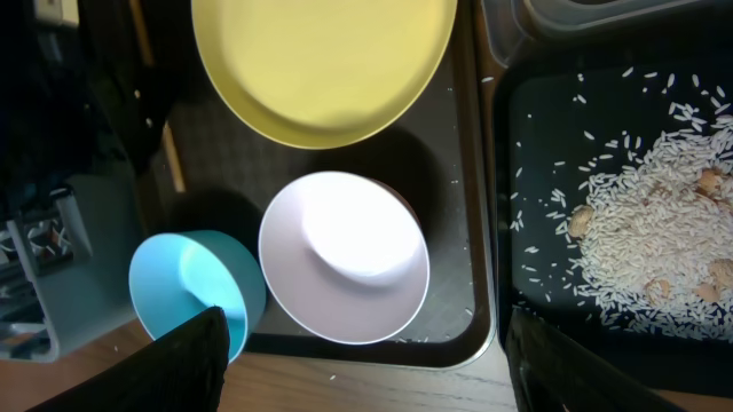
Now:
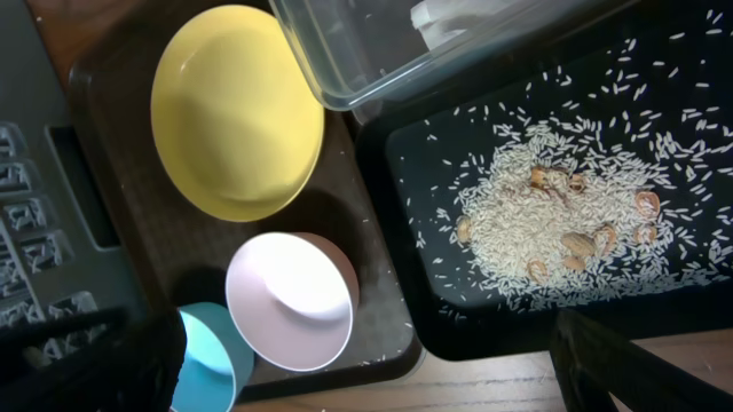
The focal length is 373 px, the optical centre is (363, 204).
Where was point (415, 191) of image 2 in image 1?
[531, 162]
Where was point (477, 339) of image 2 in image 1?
hidden
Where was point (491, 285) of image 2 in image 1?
[589, 292]
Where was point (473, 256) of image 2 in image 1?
[579, 256]
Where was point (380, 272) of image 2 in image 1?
[452, 247]
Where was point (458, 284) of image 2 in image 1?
[547, 281]
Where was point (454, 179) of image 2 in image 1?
[590, 158]
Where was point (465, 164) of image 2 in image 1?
[613, 143]
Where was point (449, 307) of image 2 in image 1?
[526, 304]
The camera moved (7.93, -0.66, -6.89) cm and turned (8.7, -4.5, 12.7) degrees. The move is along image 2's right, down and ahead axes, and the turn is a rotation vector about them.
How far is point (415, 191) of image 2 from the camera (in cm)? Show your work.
In image 1: (531, 162)
Lens distortion: small
Corrected for the turn = (531, 162) rotated by (-8.7, 4.5, -12.7) degrees = (557, 178)
Parallax in x = 557 − 415 = 142 px
Pixels from centre = 557 − 363 = 194 px
Depth = (focal length × move right − pixels from centre × move ahead) / parallax = (373 × 7.93 − 194 × (-6.89)) / 142 = (2957.89 − (-1336.66)) / 142 = 4294.55 / 142 = 30.2 cm
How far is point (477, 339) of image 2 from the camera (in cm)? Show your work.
In image 1: hidden, so can't triangulate
Estimated depth ≈ 29.4 cm
